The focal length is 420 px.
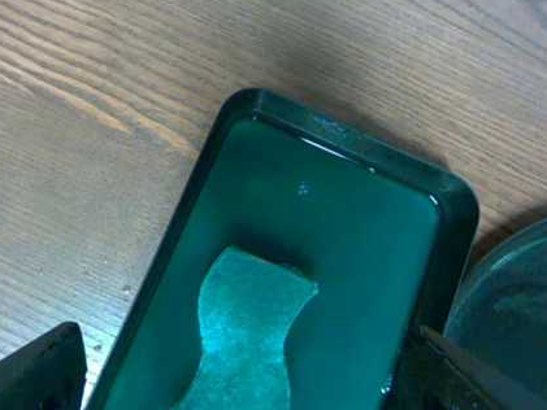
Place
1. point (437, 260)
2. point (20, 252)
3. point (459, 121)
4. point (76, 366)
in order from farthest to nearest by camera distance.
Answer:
point (459, 121), point (437, 260), point (20, 252), point (76, 366)

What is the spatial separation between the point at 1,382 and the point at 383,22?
1.181 ft

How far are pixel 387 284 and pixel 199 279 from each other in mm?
135

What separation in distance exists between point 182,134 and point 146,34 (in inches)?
3.27

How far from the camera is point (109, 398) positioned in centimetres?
26.3

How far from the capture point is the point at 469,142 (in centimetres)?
34.5

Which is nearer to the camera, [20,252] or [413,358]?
[413,358]

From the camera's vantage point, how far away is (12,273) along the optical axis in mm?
267

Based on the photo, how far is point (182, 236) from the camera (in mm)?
288

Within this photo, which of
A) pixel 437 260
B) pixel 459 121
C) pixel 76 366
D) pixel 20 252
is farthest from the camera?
pixel 459 121

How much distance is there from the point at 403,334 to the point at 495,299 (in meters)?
0.076

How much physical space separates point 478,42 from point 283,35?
0.167 meters

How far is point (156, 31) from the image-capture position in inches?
12.23

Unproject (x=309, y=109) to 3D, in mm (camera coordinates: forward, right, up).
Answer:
(283, 24, 64)

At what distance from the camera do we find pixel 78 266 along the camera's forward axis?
0.905 feet

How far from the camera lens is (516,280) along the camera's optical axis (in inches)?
12.87

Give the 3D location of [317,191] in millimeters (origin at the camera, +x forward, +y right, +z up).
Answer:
(311, 31, 10)

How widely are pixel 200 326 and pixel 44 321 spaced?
104 mm

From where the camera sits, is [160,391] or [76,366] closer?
[76,366]

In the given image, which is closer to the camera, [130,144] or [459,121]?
[130,144]

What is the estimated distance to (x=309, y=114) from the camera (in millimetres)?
288

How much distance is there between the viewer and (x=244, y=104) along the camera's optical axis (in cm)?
28.6

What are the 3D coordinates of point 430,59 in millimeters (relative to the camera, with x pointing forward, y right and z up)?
(350, 127, 119)
